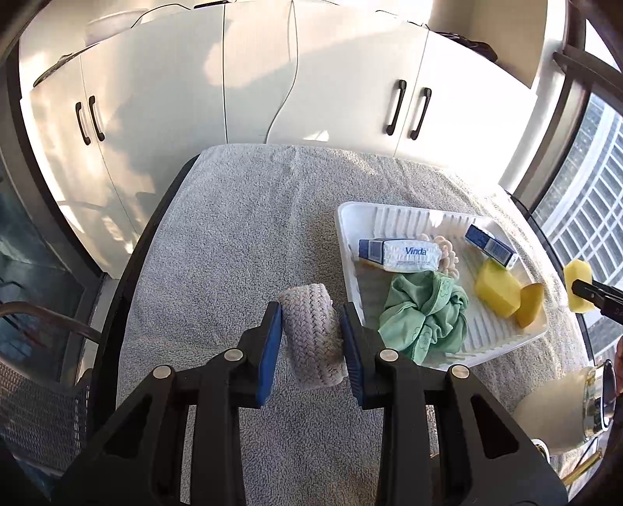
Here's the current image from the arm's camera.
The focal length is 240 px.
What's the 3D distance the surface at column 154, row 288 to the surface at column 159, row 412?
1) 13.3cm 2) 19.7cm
2)
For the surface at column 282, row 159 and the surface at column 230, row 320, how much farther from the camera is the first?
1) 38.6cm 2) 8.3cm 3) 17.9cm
3)
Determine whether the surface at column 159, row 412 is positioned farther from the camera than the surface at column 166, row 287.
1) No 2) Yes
1)
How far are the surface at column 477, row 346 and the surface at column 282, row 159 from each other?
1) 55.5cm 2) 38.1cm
2)
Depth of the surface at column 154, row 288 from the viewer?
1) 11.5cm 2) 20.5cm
2)
